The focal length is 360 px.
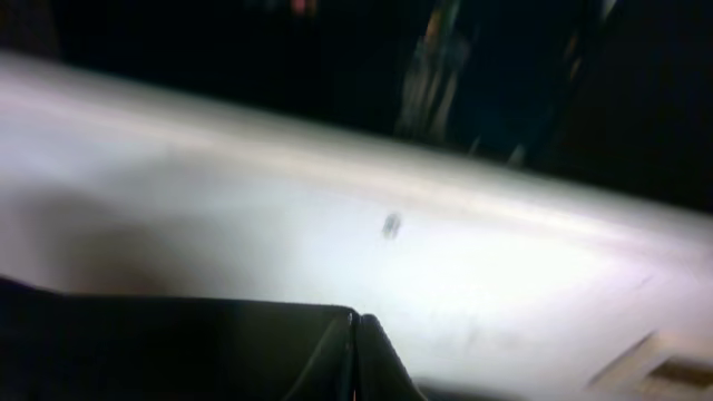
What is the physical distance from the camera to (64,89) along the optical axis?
359 millimetres

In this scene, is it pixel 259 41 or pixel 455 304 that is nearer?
pixel 259 41

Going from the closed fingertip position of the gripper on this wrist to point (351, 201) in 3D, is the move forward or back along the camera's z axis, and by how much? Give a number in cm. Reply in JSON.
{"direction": "forward", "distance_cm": 27.5}

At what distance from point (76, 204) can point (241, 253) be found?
0.203 m

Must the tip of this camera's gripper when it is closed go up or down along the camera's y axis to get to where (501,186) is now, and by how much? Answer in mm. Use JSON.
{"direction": "up", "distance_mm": 48}

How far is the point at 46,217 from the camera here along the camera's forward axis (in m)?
0.447

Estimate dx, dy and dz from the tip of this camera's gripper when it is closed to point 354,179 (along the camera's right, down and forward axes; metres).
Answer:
(0.002, -0.054, 0.262)

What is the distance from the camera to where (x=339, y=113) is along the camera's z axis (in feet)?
1.388

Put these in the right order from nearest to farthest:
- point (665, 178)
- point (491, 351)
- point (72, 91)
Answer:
point (72, 91) < point (665, 178) < point (491, 351)

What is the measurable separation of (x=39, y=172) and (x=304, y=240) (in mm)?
308

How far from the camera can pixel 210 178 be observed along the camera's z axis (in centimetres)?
37.5

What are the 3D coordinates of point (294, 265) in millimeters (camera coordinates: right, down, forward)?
(-71, 80, 439)

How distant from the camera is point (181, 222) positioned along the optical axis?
1.377 feet

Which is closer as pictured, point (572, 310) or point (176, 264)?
point (572, 310)

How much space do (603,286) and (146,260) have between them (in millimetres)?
552

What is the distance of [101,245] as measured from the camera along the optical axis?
1.523ft

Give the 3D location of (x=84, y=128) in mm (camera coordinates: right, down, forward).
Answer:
(-270, -71, 359)

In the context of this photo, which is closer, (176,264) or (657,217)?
(657,217)

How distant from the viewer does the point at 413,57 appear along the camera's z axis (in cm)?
38.5

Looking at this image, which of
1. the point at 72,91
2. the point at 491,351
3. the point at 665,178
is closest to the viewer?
the point at 72,91

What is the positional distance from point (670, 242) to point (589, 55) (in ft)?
0.671

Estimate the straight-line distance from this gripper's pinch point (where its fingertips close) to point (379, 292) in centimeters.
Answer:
36.3

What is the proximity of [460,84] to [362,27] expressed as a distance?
12.1 cm

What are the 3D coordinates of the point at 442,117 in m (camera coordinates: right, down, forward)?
(0.101, -0.093, 0.408)

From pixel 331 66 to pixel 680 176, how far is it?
0.408 metres

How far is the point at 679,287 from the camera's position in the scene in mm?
383

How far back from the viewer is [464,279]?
0.415 meters
